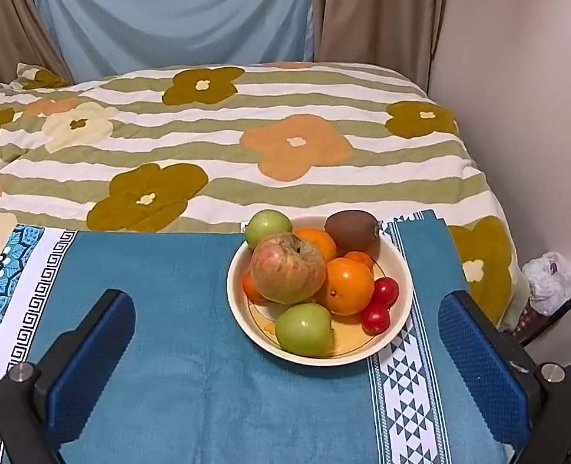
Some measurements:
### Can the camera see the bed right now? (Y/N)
Y.

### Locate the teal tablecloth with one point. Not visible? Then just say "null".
[225, 438]

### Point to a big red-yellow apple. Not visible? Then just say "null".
[288, 275]

